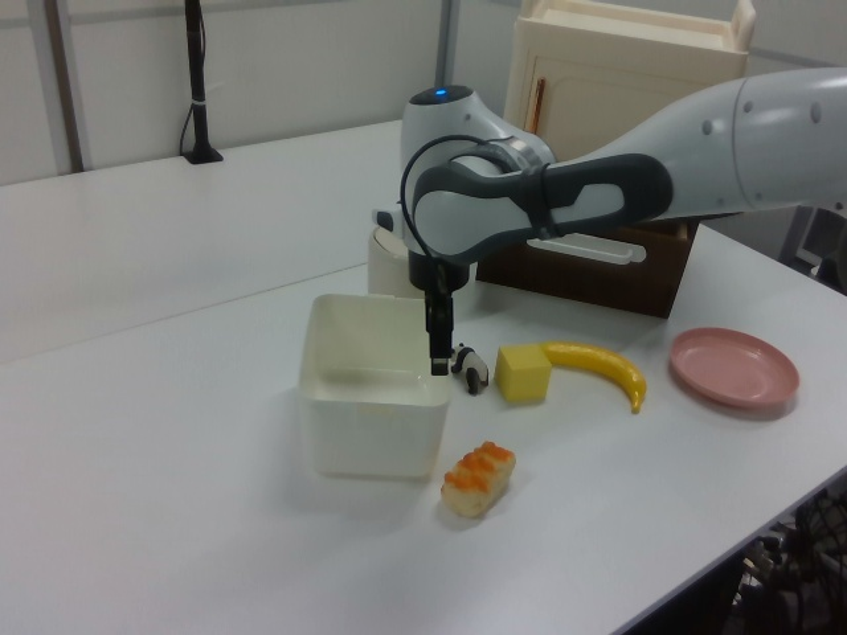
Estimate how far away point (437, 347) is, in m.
0.98
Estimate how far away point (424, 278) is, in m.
0.95
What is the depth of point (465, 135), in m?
0.84
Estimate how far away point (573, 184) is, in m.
0.69
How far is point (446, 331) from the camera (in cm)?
94.6
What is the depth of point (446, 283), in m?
0.95
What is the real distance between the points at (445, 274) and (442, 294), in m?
0.03
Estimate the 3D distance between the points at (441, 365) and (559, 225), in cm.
32.9
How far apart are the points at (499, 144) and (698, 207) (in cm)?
22.0
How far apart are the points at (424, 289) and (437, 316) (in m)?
0.04
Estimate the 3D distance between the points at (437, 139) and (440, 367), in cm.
29.2
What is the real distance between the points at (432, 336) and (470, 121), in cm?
25.8
